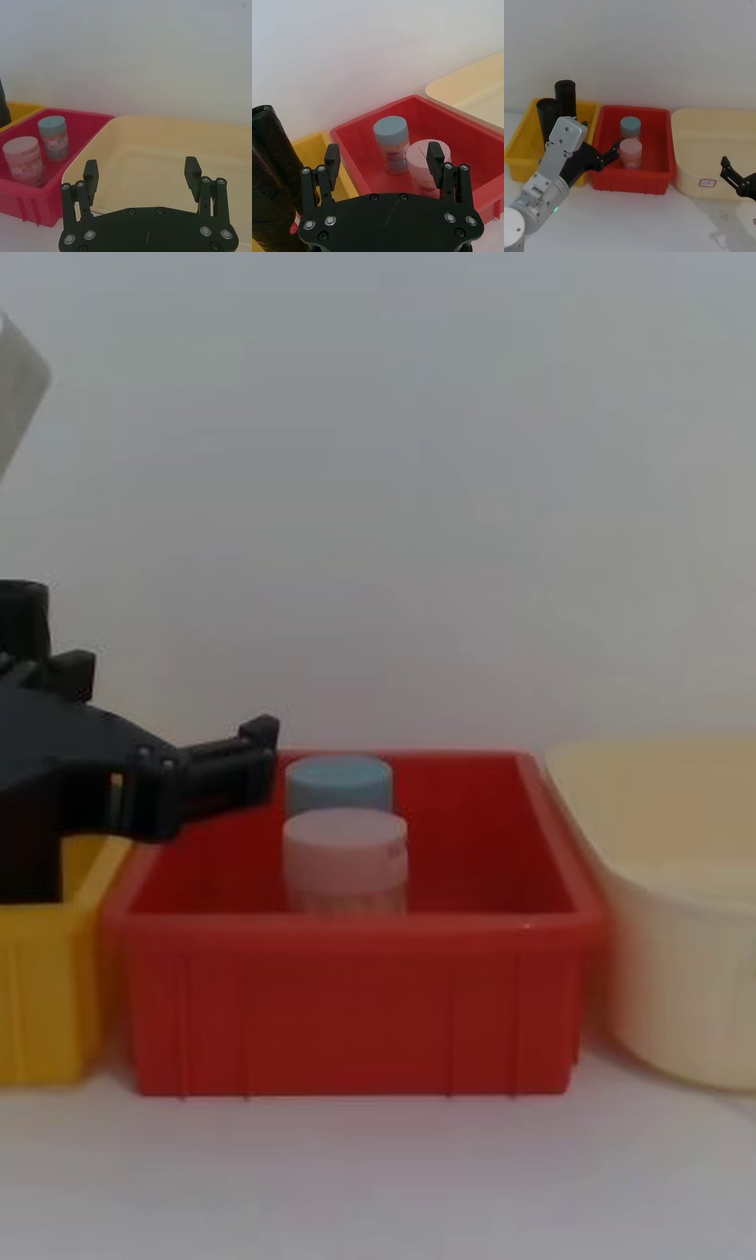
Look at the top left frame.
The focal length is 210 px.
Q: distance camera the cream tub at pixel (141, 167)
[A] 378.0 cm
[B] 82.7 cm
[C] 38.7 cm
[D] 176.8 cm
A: C
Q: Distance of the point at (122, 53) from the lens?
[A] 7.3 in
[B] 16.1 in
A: B
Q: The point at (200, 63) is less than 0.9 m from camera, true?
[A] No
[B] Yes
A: B
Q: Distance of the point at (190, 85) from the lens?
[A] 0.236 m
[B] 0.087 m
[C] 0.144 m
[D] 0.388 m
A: D
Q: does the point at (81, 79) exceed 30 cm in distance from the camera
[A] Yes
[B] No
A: A
